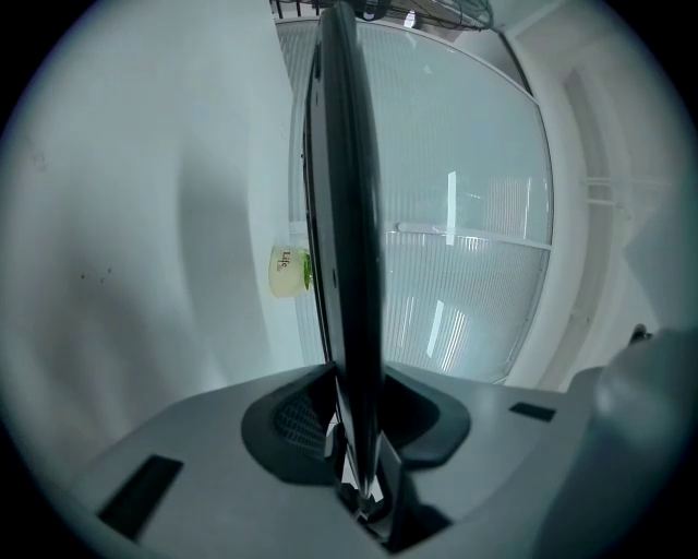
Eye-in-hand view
**Question:** Give the depth of the point @ column 346, row 218 relative to the camera. (Unit: cm)
**Answer:** 6.0 centimeters

**Question:** I want to know how far the pale pot @ column 286, row 270 is from the camera. (Unit: cm)
**Answer:** 34.5 centimeters

**Question:** From the viewpoint of this shot, is the point at column 455, row 341 under 170 centimeters away? (Y/N)
**Answer:** Y

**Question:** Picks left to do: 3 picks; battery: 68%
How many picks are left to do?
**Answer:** 3 picks

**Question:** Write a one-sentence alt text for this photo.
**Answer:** A fisheye view shows a slim dark object seen edge-on between gripper jaws, with a pale surface and a small pot behind it.

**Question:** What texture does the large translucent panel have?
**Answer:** Fine ribbed lines

**Question:** Please give distance of the point @ column 346, row 218 from the point at column 375, row 274. (Unit: cm)
**Answer:** 2.4 centimeters

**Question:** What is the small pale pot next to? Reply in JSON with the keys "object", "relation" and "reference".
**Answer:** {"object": "small pale pot", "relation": "next to", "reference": "slim dark object"}

